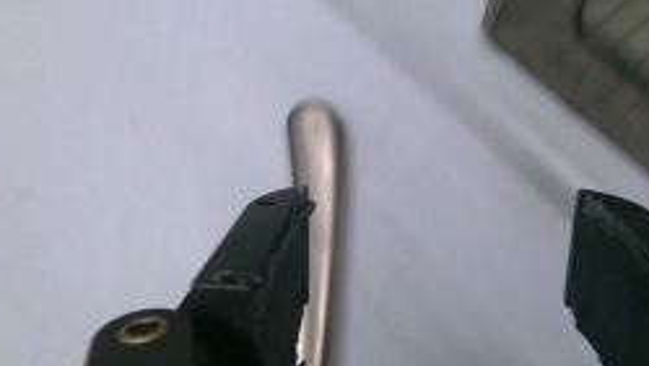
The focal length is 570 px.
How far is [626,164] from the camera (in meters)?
0.173

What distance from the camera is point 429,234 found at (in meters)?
0.169

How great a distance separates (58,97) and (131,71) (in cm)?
2.5

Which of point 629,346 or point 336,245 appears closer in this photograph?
point 629,346

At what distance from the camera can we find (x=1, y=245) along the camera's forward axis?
181 mm

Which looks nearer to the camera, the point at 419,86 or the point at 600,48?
the point at 600,48

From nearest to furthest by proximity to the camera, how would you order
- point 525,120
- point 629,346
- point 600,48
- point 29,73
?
point 629,346, point 600,48, point 525,120, point 29,73

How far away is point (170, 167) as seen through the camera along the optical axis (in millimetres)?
187

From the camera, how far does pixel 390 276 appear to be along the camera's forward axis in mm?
164

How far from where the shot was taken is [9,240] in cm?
18.1

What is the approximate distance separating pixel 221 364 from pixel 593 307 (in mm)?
58

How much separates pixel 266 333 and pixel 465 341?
97 millimetres

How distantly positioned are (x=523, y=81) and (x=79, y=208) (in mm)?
151

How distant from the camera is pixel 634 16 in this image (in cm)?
19.5

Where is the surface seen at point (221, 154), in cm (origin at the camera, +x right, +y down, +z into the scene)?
(-3.3, -0.9, 18.8)

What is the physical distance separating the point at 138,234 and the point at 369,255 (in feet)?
0.232

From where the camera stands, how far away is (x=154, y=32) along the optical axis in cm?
21.2

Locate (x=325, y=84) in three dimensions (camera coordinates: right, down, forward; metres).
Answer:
(0.001, -0.034, 0.196)

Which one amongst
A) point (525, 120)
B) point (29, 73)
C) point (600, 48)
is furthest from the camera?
point (29, 73)

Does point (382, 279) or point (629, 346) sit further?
point (382, 279)

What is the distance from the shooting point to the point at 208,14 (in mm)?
214

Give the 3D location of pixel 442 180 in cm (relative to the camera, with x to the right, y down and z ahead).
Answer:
(3.8, -0.1, 17.7)

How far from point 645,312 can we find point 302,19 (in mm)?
166
